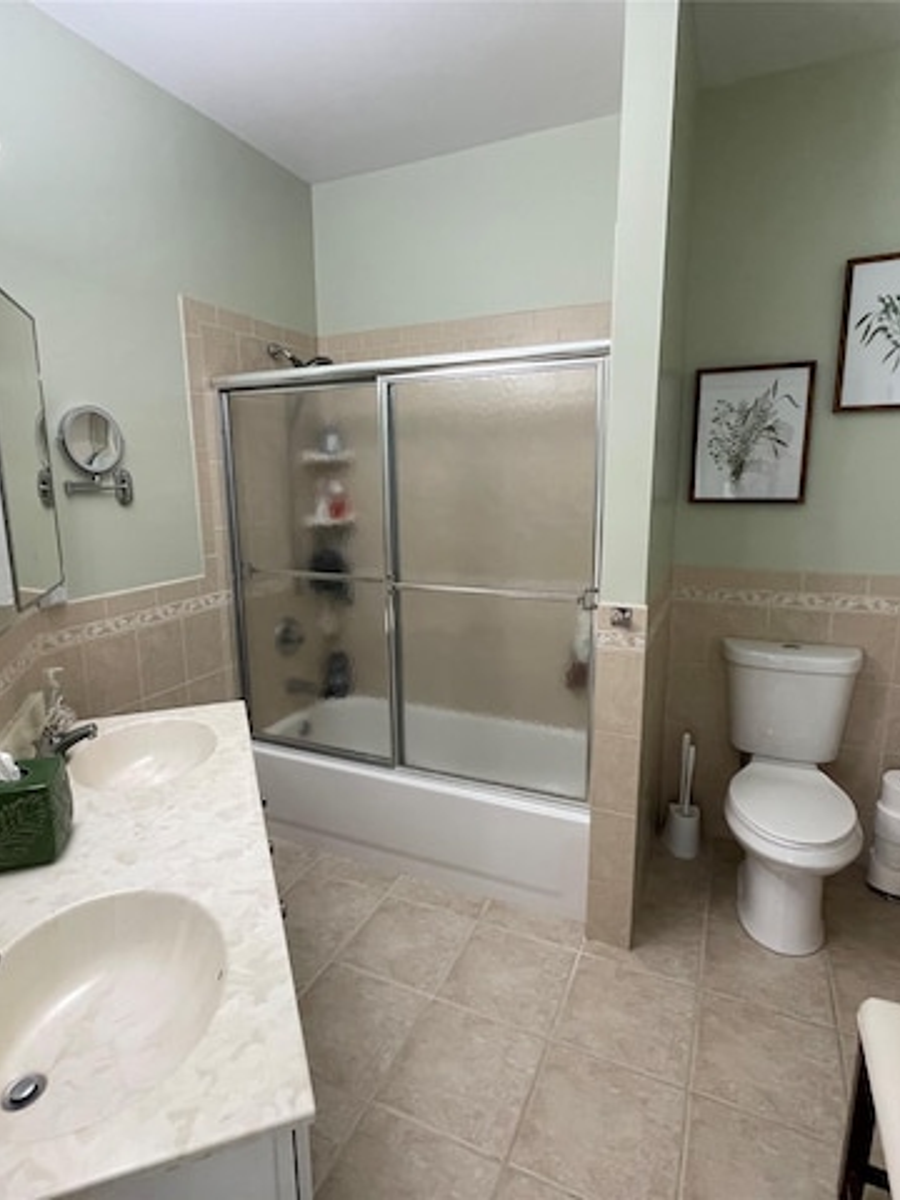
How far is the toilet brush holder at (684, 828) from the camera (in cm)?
225.2
